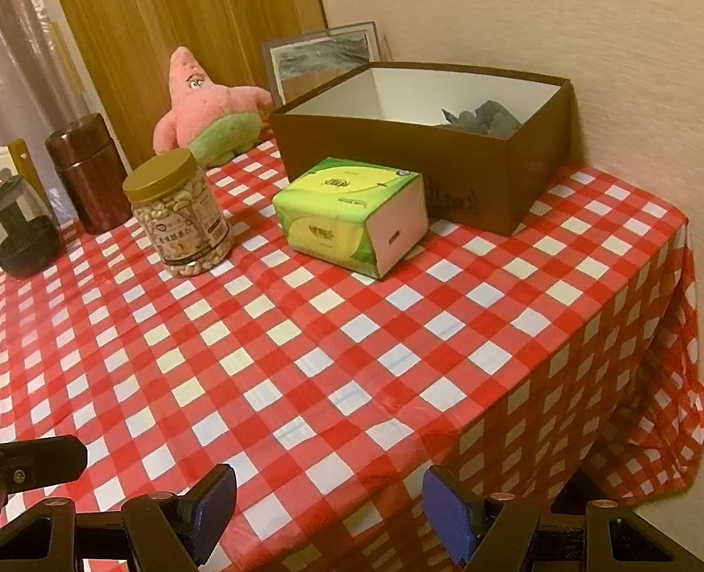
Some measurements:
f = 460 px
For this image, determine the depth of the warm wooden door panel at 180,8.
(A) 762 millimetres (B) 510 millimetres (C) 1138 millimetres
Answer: (A)
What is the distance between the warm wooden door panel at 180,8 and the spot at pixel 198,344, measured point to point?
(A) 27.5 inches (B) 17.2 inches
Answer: (A)
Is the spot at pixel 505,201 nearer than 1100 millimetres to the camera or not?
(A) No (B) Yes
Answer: (B)
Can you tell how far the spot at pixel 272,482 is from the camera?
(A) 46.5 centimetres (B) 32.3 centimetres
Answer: (B)
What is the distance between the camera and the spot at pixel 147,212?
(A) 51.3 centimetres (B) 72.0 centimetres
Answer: (A)
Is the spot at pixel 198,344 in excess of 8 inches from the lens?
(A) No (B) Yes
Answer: (B)
